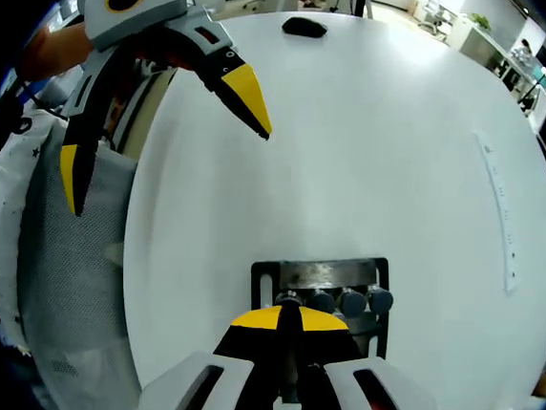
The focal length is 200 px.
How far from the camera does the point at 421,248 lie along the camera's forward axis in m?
0.179

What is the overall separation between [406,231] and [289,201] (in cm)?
13.4

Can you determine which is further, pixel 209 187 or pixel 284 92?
pixel 284 92

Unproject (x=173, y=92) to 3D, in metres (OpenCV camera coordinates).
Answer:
(-0.181, -0.202, 0.291)

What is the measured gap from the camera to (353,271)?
0.466ft

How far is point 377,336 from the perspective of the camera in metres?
0.154

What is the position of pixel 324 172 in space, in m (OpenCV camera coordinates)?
(0.056, -0.036, 0.216)

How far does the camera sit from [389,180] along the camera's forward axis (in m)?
0.206

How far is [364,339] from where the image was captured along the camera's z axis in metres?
0.144

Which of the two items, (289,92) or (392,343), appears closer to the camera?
(392,343)

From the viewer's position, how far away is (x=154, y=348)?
172mm

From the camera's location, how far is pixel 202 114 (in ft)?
0.857

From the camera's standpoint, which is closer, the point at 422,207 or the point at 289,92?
the point at 422,207

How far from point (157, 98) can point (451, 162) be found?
5.863 ft

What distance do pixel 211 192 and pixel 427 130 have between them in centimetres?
31.2

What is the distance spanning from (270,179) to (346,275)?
0.416ft

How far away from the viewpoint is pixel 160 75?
140.5 cm
